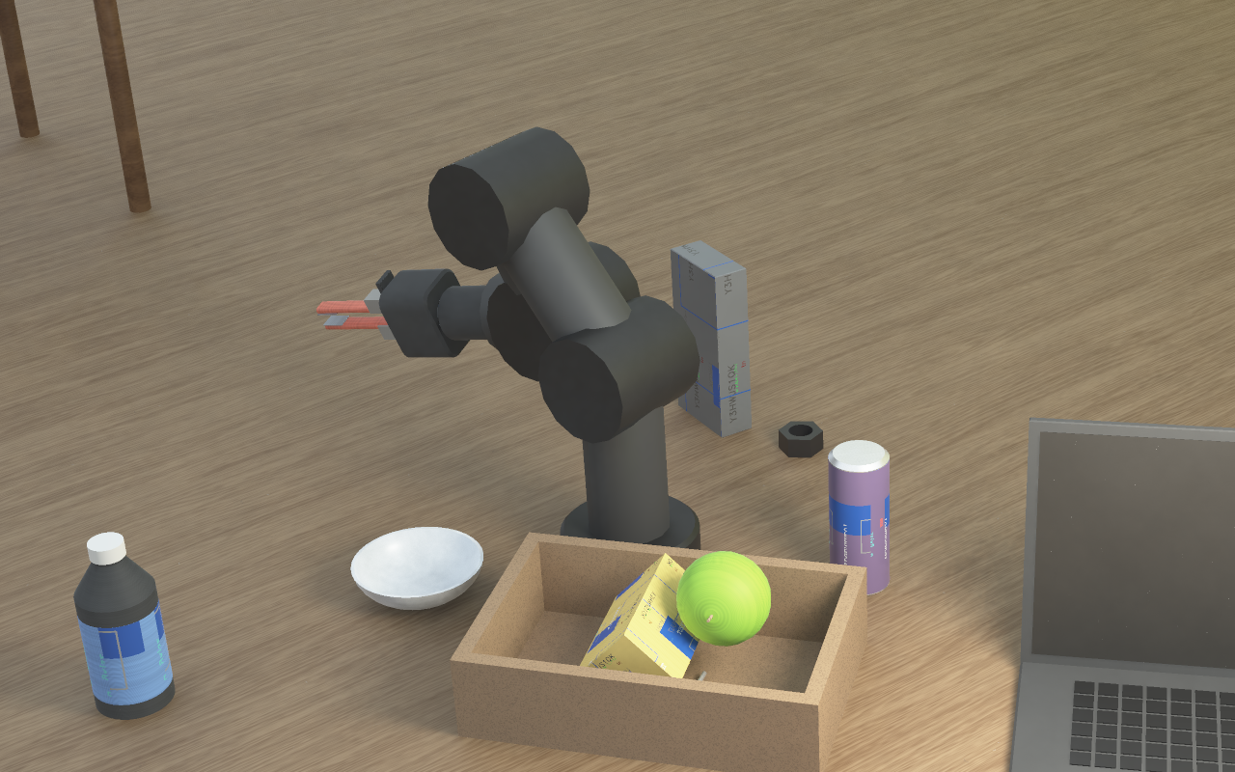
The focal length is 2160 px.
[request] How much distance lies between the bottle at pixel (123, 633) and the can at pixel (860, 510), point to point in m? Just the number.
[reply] 0.63
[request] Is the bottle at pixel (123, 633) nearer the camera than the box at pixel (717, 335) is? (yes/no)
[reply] Yes
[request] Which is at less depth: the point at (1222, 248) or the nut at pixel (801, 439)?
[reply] nut at pixel (801, 439)
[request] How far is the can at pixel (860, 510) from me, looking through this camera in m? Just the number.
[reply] 1.87
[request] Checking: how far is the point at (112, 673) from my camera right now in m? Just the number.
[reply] 1.79
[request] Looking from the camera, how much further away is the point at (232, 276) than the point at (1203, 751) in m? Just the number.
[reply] 0.95
